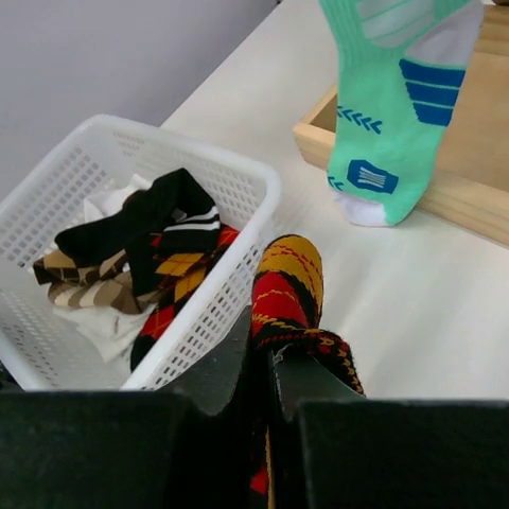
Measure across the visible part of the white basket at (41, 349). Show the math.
True span ~ 26.8 cm
Edge pixels: (12, 374), (227, 150)
Span in the image = sqrt((227 - 12)**2 + (374 - 150)**2) = 310 px
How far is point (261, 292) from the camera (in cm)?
12.9
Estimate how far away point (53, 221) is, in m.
0.531
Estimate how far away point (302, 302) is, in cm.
12.8
